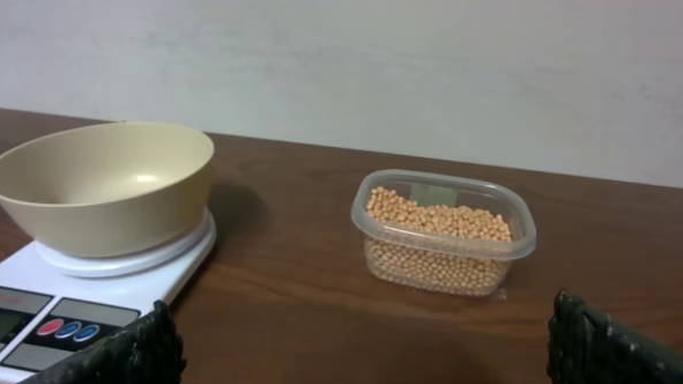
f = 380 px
From the tips of the fingers, how far is it to the white scale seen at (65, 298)? Round it.
Estimated at 0.30m.
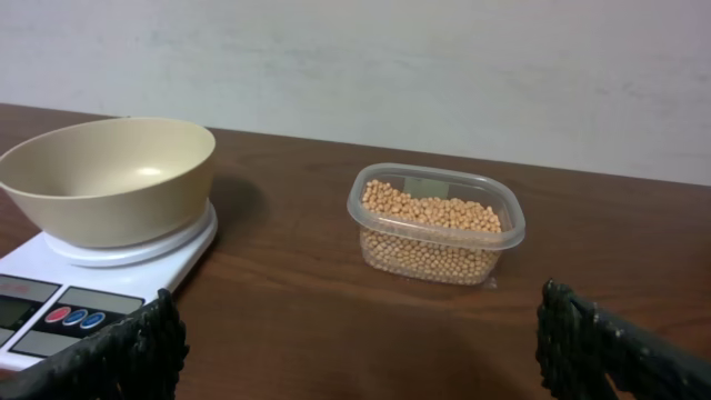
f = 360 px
From the tips of the fingers, how far is it to the bowl seen at (107, 179)? Round it.
Estimated at 0.39m.
